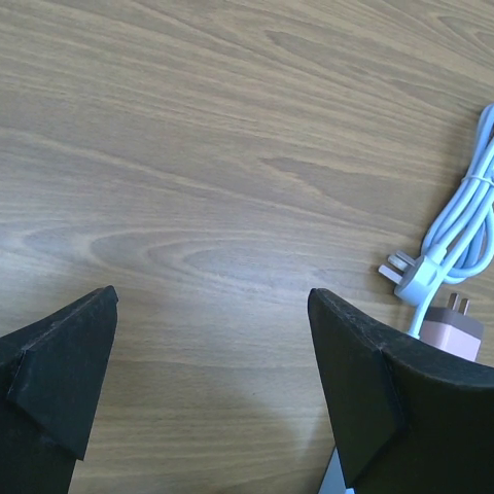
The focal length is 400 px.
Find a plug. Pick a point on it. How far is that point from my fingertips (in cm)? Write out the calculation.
Where the fingertips would meet: at (212, 296), depth ≈ 14.9 cm
Plug: at (450, 329), depth ≈ 29.7 cm
Forward = object depth - fingertip depth = 29.7 - 14.9 = 14.8 cm
Right of the fingertips ≈ 17.1 cm
Down from the fingertips ≈ 4.1 cm
Distance = √(forward² + right² + down²) = √(14.8² + 17.1² + 4.1²) = 23.0 cm
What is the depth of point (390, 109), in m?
0.326
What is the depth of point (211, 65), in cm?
27.2
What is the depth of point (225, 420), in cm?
25.9
